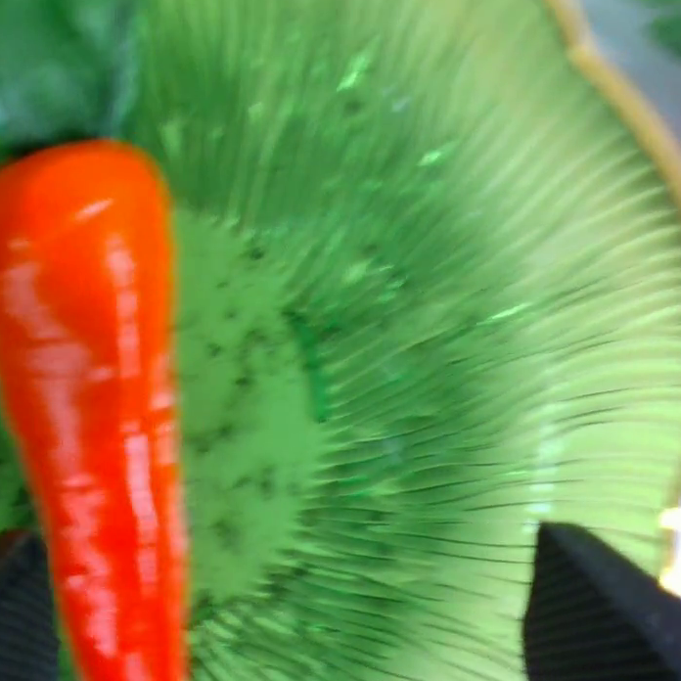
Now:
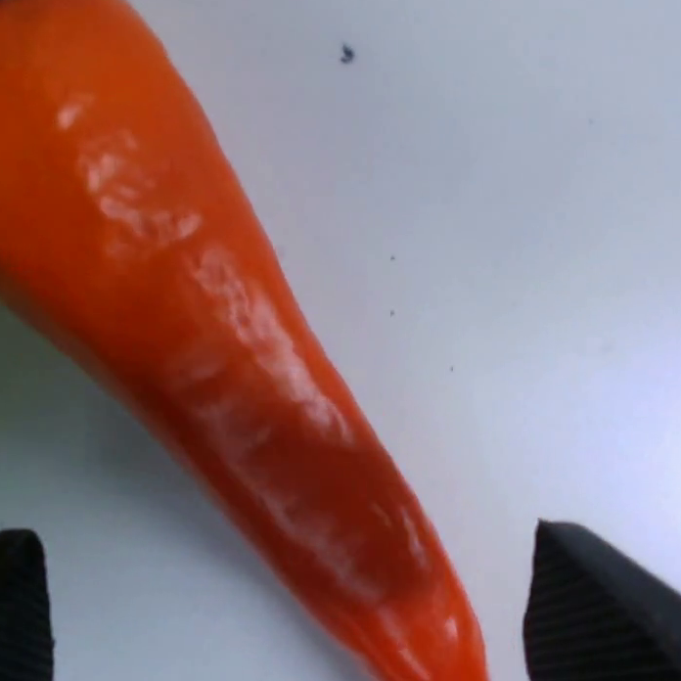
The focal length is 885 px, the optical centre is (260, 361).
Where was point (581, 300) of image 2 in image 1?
out of view
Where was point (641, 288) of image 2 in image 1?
out of view
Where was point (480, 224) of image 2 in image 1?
out of view
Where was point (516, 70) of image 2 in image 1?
out of view
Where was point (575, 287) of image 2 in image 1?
out of view
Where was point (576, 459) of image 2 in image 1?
out of view
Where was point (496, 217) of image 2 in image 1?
out of view
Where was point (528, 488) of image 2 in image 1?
out of view
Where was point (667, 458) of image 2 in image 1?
out of view
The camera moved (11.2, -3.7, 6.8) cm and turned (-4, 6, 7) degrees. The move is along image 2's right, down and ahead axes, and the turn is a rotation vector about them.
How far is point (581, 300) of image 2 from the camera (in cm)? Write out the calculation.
Same point in image 1: out of view, so can't triangulate
Depth ≈ 16.8 cm
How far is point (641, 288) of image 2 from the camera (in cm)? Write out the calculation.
Same point in image 1: out of view, so can't triangulate
Depth ≈ 17.0 cm
